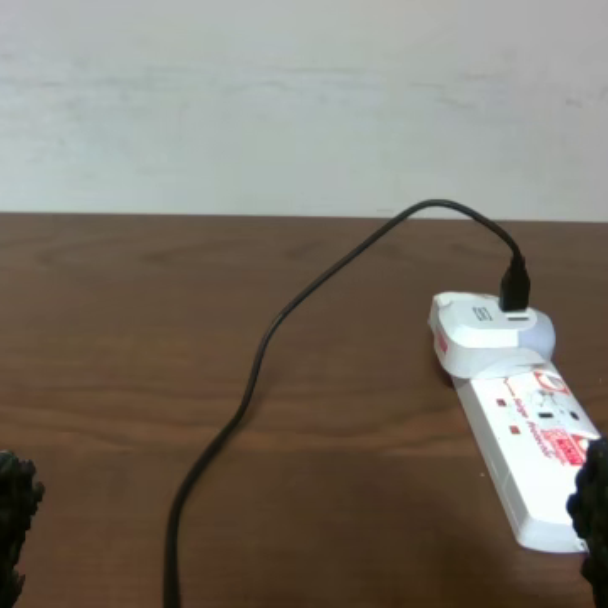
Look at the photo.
- Euclidean distance to the charger seen at (482, 328) from fingertips: 263 millimeters
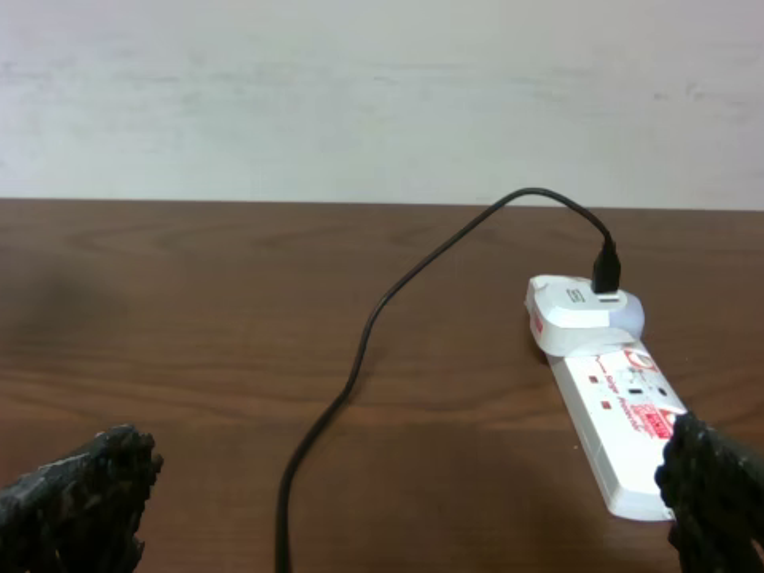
- Euclidean distance to the white adapter seen at (576, 306) from fingertips: 263 millimeters
